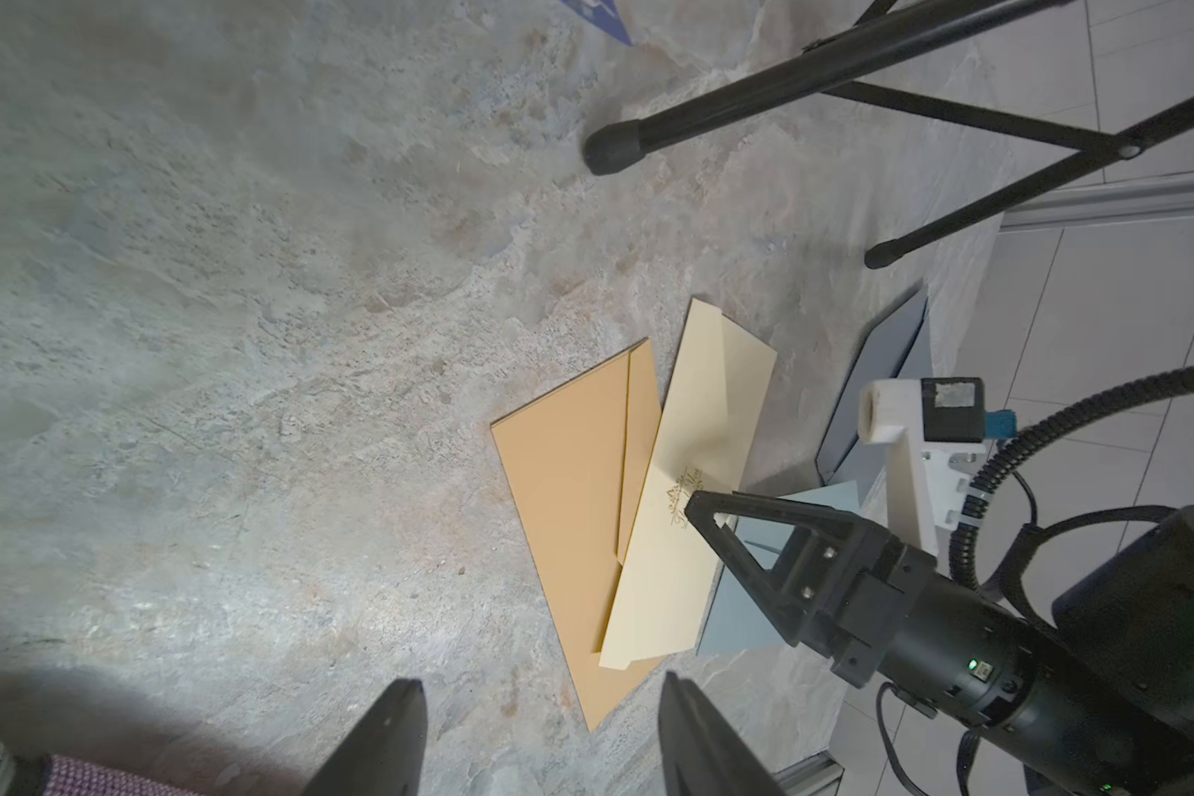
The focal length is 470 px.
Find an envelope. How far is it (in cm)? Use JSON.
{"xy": [724, 361], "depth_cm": 31.2}
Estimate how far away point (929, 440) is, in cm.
25.2
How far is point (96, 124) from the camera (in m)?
0.128
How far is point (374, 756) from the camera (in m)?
0.071
